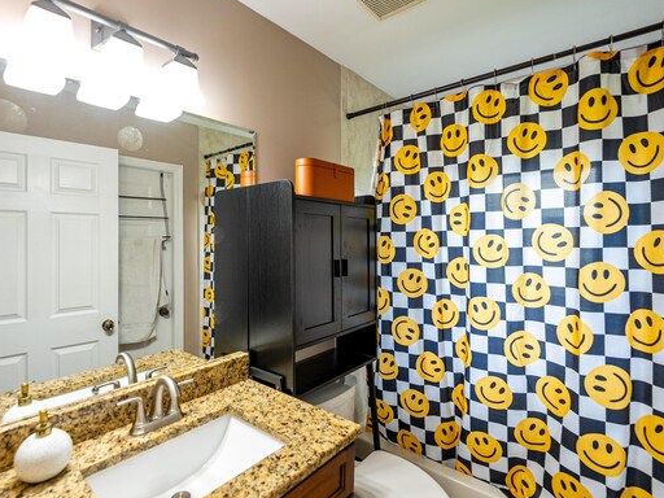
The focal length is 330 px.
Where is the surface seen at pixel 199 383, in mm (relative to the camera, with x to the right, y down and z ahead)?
(-463, 464, 1121)

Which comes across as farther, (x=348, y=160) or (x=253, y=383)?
(x=348, y=160)

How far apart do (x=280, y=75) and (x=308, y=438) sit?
1.57 meters

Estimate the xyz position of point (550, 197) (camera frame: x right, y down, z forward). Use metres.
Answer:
(0.93, -0.22, 1.48)

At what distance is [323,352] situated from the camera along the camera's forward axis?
72.3 inches

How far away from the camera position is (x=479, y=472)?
166 cm

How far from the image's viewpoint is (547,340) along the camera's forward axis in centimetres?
149

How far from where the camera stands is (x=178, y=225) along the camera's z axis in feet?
3.79

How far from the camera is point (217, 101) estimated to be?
132 centimetres

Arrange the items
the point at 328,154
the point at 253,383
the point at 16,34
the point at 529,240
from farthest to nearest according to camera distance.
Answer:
the point at 328,154 → the point at 529,240 → the point at 253,383 → the point at 16,34

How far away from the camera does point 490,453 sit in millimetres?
1633

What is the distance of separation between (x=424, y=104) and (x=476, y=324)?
1161 mm

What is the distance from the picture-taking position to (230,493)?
2.33ft

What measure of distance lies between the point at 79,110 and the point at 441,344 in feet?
5.94

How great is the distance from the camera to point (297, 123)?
5.63 ft

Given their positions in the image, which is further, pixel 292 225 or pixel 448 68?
pixel 448 68

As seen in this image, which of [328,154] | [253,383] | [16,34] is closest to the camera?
[16,34]

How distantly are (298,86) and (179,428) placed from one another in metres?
1.61

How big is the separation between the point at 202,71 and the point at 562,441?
2.12 metres

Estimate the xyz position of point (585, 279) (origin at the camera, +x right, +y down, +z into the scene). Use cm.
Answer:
(102, 12, 140)

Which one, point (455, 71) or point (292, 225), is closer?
point (292, 225)

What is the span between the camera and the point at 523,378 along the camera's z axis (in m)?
1.56

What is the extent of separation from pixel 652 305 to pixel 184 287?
5.64ft
